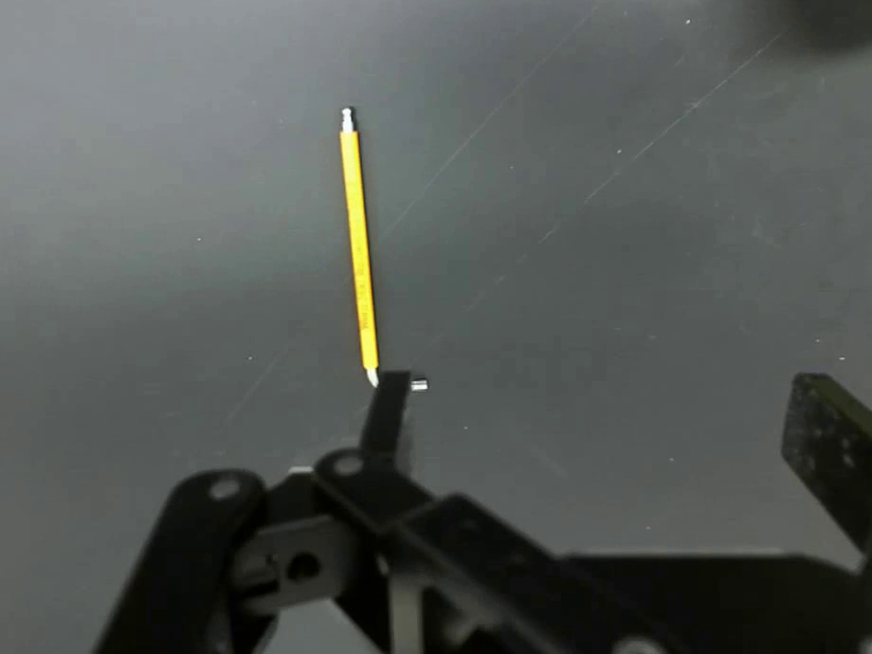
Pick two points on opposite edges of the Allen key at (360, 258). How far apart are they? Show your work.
Physical size ≈ 15.5 cm
Endpoints: (346, 107), (372, 384)
Size in pixels = √((372 - 346)² + (384 - 107)²) = 278 px
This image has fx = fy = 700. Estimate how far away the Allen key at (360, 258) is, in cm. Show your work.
Distance = focal length × physical size / size in pixels = 700 × 15.5 / 278 = 39.0 cm
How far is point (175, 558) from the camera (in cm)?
9.2
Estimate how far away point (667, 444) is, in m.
0.432
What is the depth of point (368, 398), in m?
0.409
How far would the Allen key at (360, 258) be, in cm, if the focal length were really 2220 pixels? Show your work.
Distance = focal length × physical size / size in pixels = 2220 × 15.5 / 278 = 123.8 cm
